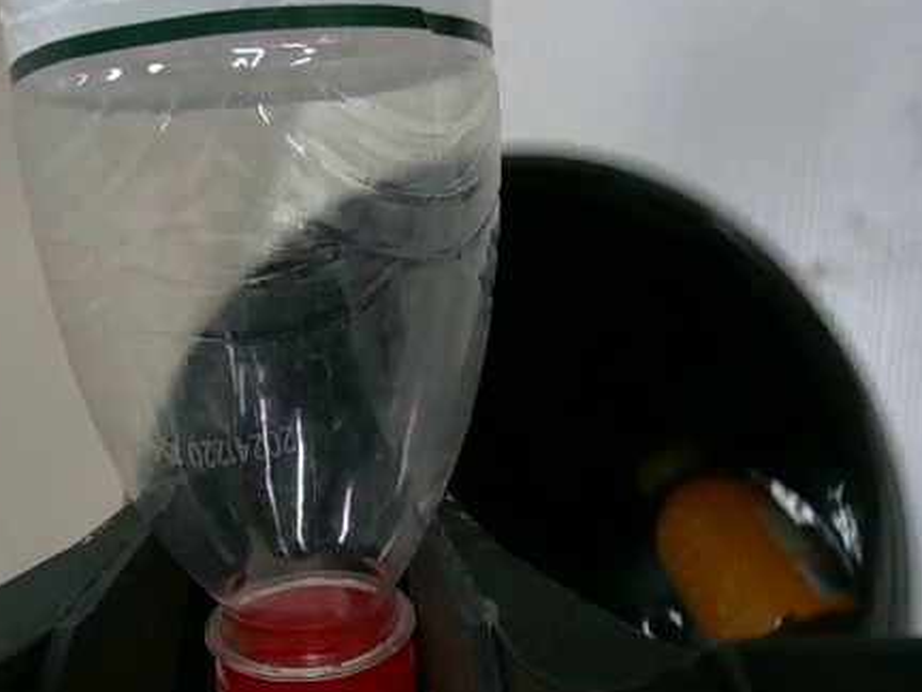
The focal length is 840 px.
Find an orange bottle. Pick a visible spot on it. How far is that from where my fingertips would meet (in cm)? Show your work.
Where the fingertips would meet: pixel (314, 502), depth: about 14.9 cm
Orange bottle: pixel (752, 575), depth: about 32.3 cm
Forward = object depth - fingertip depth = 32.3 - 14.9 = 17.4 cm
Right of the fingertips: about 16.3 cm
Down from the fingertips: about 4.8 cm
Straight-line distance = sqrt(forward^2 + right^2 + down^2) = sqrt(17.4^2 + 16.3^2 + 4.8^2) = 24.3 cm
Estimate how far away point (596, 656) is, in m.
0.072
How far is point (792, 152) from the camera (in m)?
0.462
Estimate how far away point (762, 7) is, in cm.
49.6
